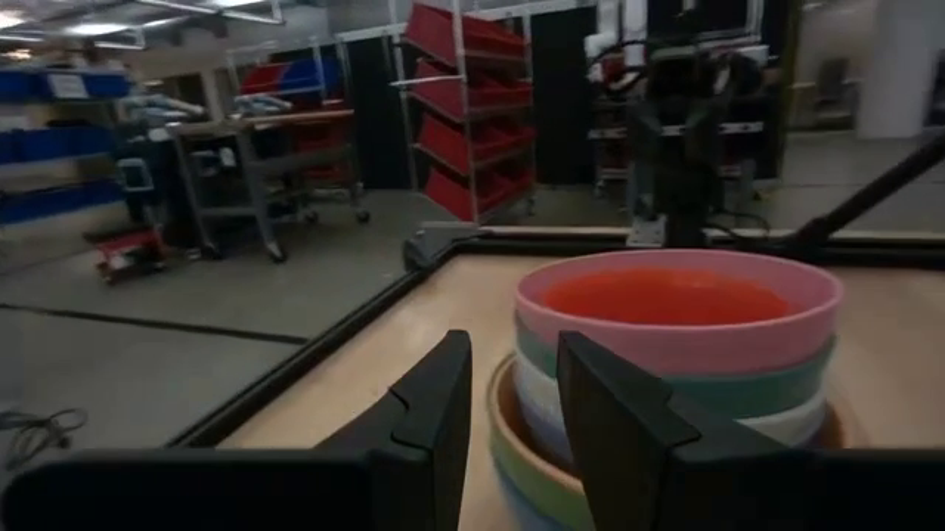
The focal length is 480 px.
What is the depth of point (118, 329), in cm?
240.1
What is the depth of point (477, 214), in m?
3.140
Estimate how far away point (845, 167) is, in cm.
401.3
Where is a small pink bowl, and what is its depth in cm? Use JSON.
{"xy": [765, 345], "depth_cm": 17.8}
